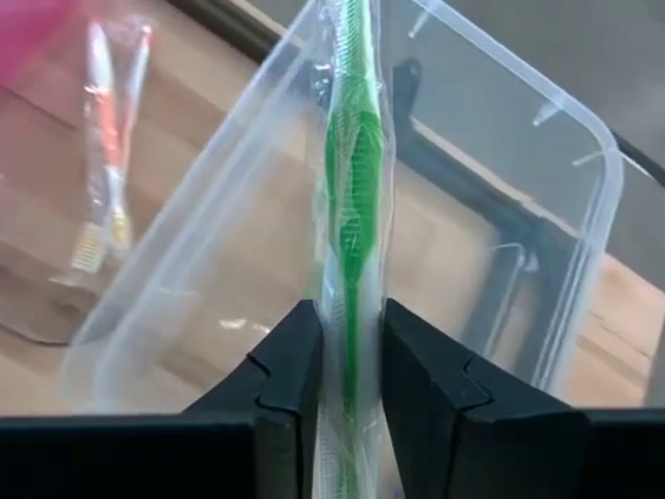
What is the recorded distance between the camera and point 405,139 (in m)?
0.383

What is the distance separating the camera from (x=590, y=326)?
41.1cm

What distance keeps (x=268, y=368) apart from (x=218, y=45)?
0.341 m

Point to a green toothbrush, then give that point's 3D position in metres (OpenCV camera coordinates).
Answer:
(352, 165), at (0.004, -0.019, 0.104)

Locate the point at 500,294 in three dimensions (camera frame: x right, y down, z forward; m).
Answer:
(0.140, 0.038, 0.384)

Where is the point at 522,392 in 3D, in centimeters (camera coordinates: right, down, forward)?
(2.7, 2.0, 6.6)

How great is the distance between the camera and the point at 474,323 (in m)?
0.372

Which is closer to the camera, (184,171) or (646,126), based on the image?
(184,171)

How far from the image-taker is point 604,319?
41.7 centimetres

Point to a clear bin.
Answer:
(572,165)

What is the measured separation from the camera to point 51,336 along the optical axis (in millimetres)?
276

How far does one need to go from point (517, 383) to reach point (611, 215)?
0.216m

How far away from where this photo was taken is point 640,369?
41.9cm

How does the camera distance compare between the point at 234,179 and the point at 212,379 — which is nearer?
the point at 212,379

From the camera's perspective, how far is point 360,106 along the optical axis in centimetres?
10.8

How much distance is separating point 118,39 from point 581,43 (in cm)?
190.4

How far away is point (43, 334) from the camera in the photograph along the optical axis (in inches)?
10.82

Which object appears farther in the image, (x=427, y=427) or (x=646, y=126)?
(x=646, y=126)

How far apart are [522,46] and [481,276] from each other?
5.152ft
